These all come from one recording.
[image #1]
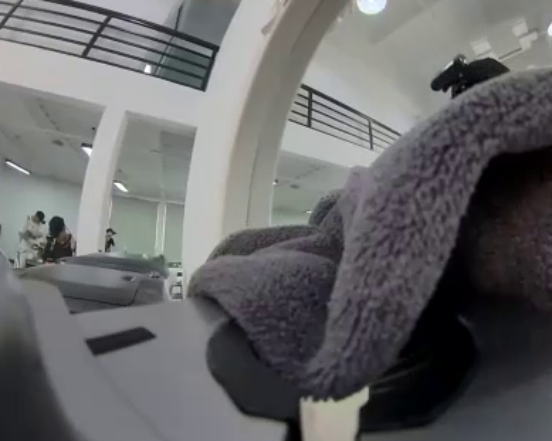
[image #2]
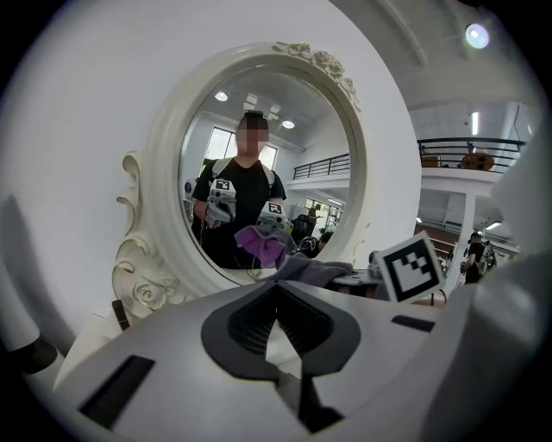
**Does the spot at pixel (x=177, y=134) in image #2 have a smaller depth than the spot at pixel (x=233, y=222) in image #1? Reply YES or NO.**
YES

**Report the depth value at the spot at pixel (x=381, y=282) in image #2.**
105 mm

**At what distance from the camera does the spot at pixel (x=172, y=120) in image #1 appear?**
2145 mm

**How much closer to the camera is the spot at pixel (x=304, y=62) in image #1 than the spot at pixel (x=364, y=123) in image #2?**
69 mm

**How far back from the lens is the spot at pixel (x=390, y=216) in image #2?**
451 mm

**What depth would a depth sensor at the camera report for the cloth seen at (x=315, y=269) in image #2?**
172 mm

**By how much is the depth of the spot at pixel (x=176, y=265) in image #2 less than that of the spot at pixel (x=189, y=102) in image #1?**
2027 mm

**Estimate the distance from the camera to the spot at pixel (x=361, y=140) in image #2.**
312 mm

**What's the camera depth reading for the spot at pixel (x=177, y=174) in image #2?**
172 mm

